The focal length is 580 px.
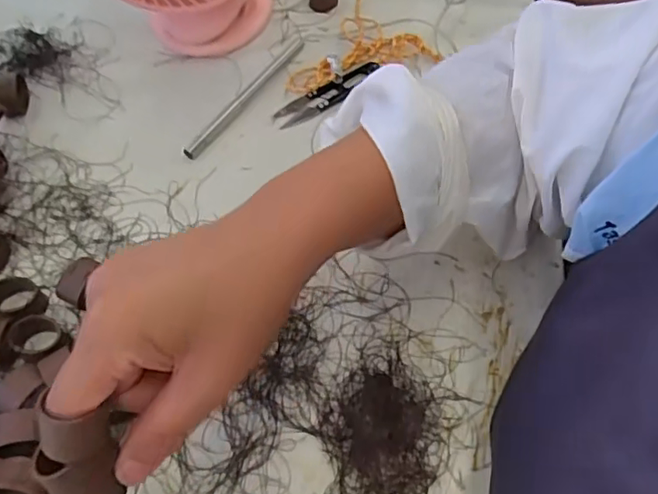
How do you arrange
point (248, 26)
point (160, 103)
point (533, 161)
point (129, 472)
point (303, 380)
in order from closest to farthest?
point (129, 472), point (533, 161), point (303, 380), point (160, 103), point (248, 26)

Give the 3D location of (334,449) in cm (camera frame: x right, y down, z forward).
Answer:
(0.3, 11.5, 32.9)

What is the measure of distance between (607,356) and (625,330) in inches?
0.49

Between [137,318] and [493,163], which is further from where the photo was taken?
[493,163]

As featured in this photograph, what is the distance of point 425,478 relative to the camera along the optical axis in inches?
12.56

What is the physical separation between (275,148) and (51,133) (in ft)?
0.558

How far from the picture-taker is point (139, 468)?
0.246 meters

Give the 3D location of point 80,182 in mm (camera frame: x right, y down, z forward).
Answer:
(-181, -47, 429)

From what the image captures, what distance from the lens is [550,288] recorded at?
38.8 cm

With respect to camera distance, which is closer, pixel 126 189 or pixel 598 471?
pixel 598 471

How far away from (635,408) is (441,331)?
175mm

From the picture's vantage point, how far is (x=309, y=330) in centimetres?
37.1

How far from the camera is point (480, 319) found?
0.376 m

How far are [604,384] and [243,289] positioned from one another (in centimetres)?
14.9

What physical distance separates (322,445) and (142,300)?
0.155 m

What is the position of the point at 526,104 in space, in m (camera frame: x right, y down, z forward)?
(0.106, -0.076, 0.304)

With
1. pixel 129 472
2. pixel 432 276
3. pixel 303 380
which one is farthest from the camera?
pixel 432 276

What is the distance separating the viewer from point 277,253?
0.256 metres

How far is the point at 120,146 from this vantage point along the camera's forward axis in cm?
44.5

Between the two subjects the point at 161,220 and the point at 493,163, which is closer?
the point at 493,163

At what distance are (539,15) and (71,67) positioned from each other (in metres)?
0.361

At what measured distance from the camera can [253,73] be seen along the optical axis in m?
0.484

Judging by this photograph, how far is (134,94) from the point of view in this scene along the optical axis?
471 mm
